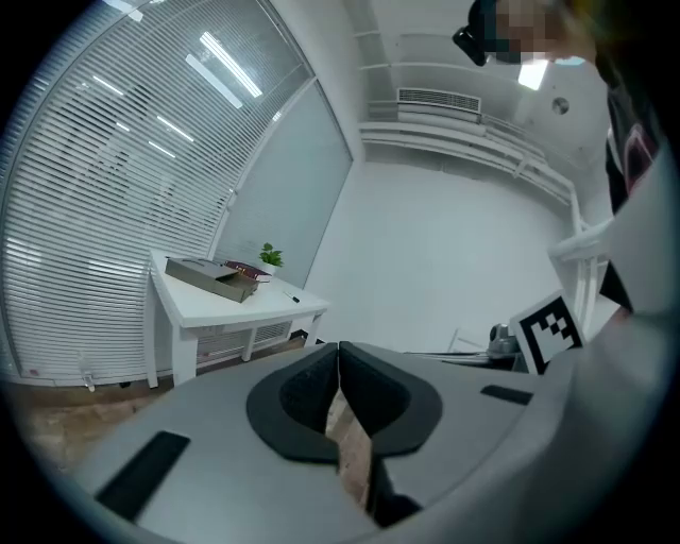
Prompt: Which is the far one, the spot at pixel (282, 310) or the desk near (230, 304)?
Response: The spot at pixel (282, 310)

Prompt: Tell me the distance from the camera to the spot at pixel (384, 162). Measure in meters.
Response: Approx. 1.93 m

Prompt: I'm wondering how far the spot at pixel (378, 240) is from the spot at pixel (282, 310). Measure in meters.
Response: Approx. 1.47 m

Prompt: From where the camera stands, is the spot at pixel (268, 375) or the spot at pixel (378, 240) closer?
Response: The spot at pixel (268, 375)

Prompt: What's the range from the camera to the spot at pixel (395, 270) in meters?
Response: Approx. 1.67 m

